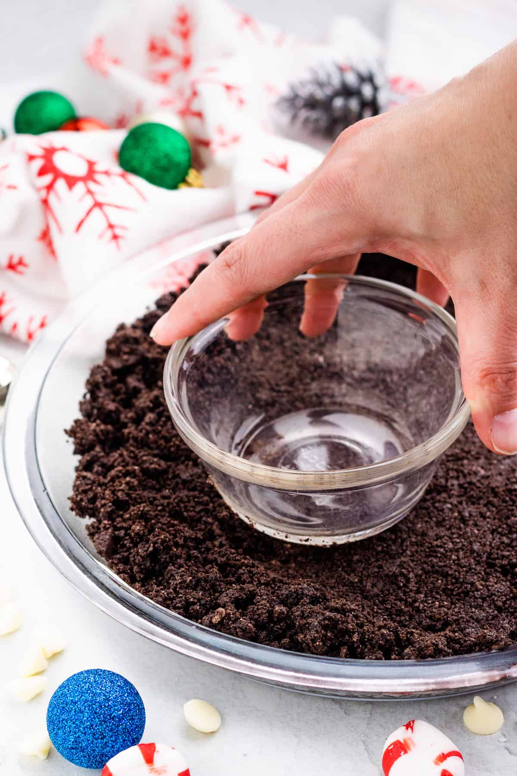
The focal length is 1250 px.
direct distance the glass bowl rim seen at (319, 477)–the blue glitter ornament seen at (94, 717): 0.094 m
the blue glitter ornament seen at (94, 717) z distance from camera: 0.353 m
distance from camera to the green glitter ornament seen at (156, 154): 0.519 m
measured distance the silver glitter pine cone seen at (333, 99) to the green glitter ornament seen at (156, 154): 0.100 m
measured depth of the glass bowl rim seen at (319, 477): 0.370 m
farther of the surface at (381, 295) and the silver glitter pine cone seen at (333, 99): the silver glitter pine cone seen at (333, 99)
